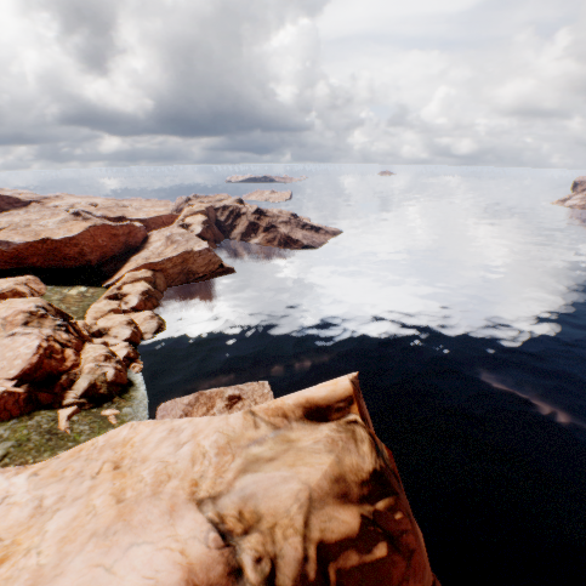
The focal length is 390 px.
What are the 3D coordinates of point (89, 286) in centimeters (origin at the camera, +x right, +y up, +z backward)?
(-3926, 90, -7401)

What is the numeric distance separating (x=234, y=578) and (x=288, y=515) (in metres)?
2.12

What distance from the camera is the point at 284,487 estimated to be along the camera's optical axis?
10.8 metres

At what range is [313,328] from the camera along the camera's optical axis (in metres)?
63.7

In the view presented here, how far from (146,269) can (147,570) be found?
7325 cm

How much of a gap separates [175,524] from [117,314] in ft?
191

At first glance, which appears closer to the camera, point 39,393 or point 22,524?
point 22,524

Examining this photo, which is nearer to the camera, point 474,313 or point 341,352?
point 341,352

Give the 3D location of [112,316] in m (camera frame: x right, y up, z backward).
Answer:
(-28.72, -3.87, -60.81)

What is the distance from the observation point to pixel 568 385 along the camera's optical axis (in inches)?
1937

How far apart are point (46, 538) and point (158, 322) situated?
56106mm

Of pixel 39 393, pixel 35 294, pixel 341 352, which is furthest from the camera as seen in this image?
pixel 35 294

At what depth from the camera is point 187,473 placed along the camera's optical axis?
10884 mm

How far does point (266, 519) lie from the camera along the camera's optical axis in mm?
9846

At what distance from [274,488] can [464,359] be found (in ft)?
166

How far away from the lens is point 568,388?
48.4 metres

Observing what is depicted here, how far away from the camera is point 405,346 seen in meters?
58.2

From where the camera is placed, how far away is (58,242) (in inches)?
2980

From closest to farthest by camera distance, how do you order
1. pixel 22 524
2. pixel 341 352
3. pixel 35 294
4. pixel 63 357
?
pixel 22 524
pixel 63 357
pixel 341 352
pixel 35 294

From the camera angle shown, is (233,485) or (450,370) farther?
(450,370)

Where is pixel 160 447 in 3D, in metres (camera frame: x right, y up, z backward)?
(-4.18, -4.90, -11.87)

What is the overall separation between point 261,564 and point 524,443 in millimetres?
40139

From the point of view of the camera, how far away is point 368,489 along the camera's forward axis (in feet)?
38.7
